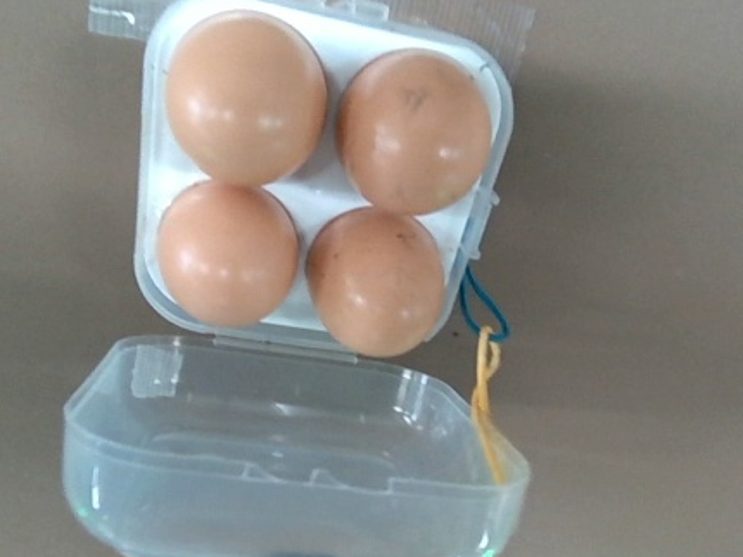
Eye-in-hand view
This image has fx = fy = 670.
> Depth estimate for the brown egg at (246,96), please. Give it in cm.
~15.8 cm.
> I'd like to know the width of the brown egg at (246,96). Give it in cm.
~4.0 cm.
